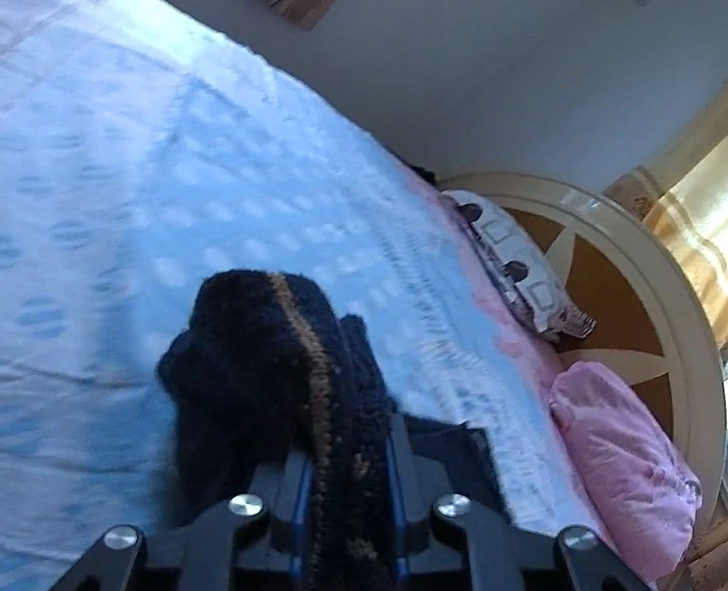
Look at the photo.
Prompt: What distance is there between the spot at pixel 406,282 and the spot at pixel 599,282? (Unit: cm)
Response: about 98.6 centimetres

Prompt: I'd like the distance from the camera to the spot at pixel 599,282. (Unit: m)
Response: about 1.272 metres

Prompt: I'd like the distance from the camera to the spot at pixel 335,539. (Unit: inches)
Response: about 3.6 inches

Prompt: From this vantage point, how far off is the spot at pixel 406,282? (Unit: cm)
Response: about 63.7 centimetres

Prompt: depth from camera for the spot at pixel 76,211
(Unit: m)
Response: about 0.244 metres

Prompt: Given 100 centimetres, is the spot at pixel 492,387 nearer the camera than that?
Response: yep

